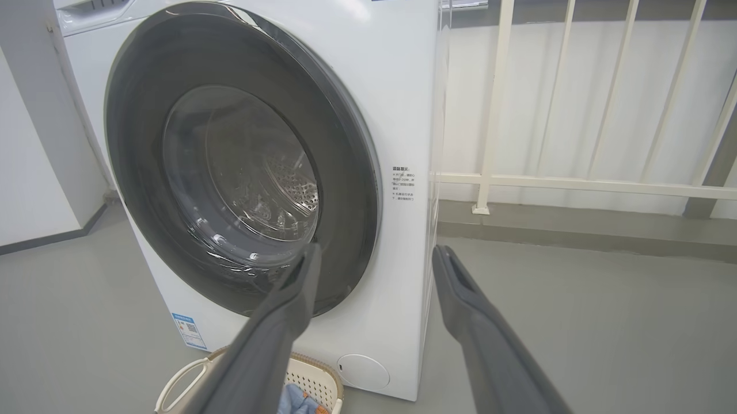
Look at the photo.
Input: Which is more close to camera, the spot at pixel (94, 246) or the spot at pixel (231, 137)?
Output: The spot at pixel (231, 137).
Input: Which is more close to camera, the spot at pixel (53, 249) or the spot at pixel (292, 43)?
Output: The spot at pixel (292, 43).
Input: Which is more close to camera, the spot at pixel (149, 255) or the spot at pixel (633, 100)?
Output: The spot at pixel (149, 255).
